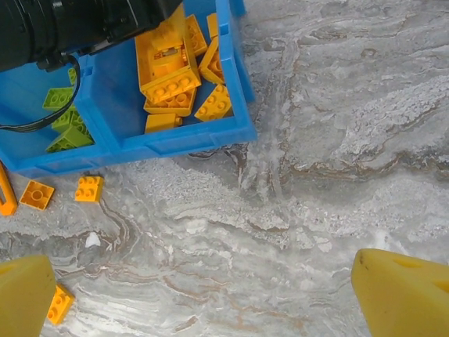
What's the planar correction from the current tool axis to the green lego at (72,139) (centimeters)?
Left 15 cm and down 7 cm.
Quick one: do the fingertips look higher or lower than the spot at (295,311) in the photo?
Higher.
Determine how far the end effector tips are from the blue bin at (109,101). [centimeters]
~26 cm.
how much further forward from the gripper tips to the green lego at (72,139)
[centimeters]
~27 cm.
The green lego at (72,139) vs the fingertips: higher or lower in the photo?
Higher.
